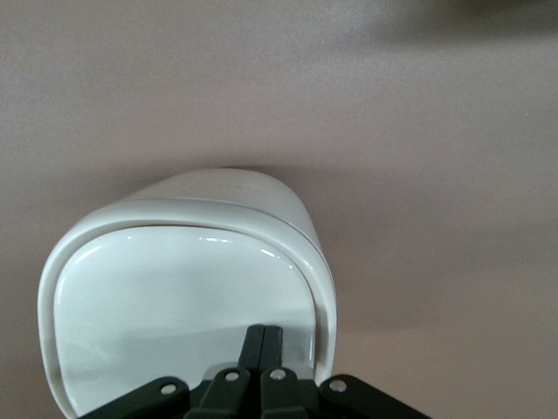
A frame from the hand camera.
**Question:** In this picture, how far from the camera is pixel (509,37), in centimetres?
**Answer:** It's roughly 24.6 cm from the lens.

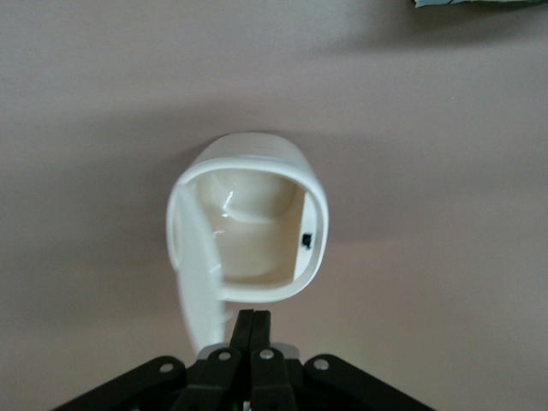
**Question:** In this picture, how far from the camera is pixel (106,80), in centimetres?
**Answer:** It's roughly 34.6 cm from the lens.

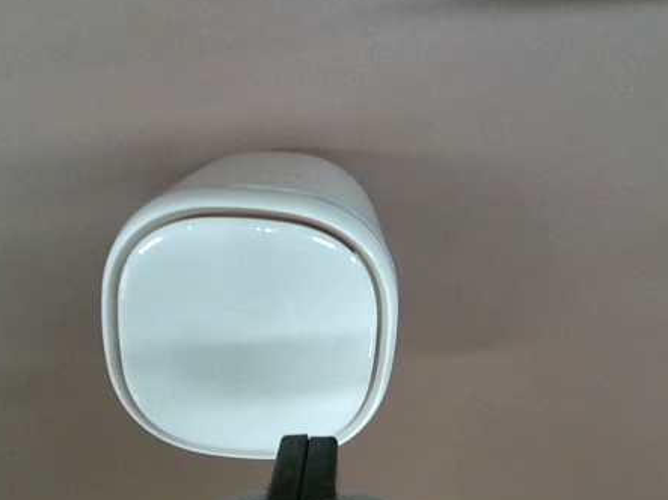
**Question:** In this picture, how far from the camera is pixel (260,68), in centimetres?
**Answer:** It's roughly 35.2 cm from the lens.

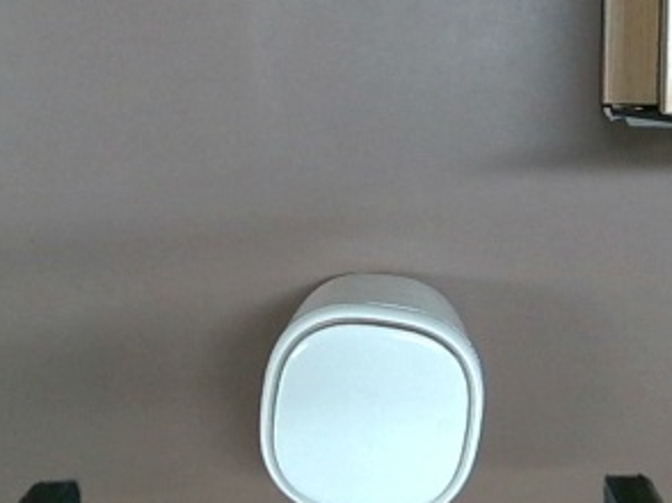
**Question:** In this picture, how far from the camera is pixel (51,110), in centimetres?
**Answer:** It's roughly 66.2 cm from the lens.

